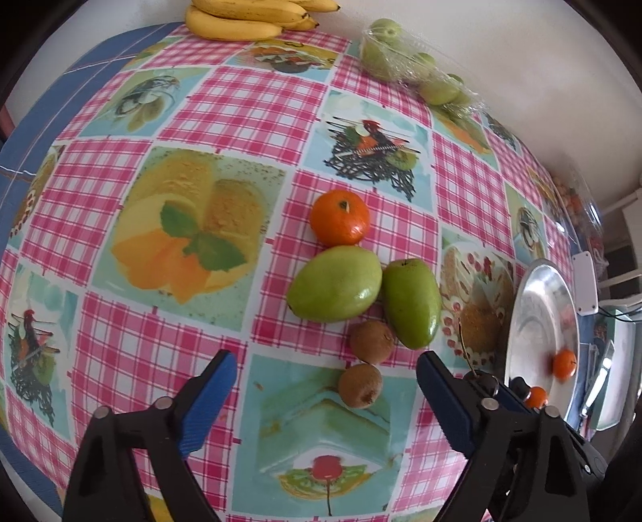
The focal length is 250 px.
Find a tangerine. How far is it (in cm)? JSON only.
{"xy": [340, 216], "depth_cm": 13.5}
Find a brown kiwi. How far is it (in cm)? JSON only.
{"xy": [362, 381], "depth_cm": 12.4}
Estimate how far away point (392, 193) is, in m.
0.184
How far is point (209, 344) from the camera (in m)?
0.127
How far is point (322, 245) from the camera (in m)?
0.159
